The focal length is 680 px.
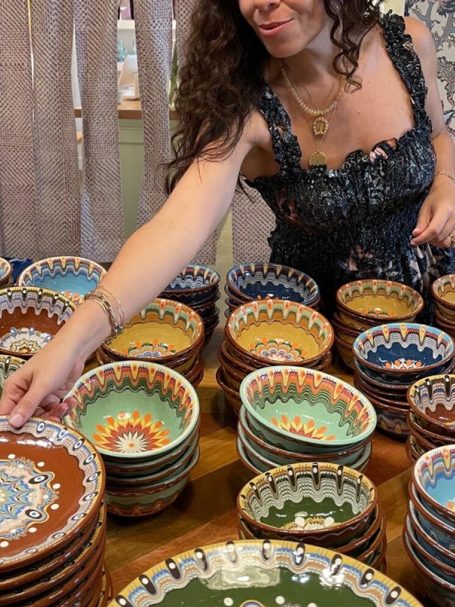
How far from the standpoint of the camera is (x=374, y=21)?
1553mm

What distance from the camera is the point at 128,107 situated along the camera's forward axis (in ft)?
10.8

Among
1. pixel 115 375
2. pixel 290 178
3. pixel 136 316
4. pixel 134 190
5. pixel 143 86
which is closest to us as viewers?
pixel 115 375

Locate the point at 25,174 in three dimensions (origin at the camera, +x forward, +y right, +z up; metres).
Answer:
(3.20, -0.97, 0.62)

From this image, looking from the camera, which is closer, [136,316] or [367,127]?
[136,316]

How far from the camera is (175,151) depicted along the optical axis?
1503 millimetres

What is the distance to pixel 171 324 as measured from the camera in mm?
1380

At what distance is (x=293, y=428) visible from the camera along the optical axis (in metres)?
1.09

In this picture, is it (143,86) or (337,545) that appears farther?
(143,86)

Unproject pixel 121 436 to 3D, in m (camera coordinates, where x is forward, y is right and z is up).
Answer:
(1.09, -0.17, -0.21)

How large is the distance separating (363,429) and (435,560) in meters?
0.24

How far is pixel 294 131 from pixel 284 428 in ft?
2.66

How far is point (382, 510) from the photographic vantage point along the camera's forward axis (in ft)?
2.86

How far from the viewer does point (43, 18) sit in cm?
289

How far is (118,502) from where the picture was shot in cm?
94

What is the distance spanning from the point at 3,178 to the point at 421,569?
2.88 metres

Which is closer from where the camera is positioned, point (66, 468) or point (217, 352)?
point (66, 468)

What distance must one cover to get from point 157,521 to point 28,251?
264cm

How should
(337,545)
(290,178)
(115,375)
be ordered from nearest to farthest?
(337,545)
(115,375)
(290,178)

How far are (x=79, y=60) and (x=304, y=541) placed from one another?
2607 mm

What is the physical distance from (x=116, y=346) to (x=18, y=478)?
1.70 ft

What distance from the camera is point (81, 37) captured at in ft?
9.40

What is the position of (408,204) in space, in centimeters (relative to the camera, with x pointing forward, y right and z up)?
(171, 45, 25)
